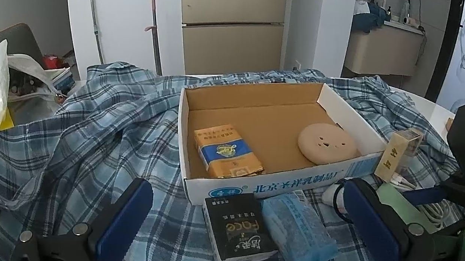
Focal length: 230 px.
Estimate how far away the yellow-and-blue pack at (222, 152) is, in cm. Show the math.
Physical size ≈ 5.6 cm
Opposite edges: (200, 157), (248, 147)
Size in pixels = √((248 - 200)² + (157 - 147)²) = 49 px
Depth = focal length × physical size / size in pixels = 230 × 5.6 / 49 = 26.3 cm
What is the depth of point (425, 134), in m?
0.280
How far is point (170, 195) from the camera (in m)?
0.219
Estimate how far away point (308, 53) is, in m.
1.426
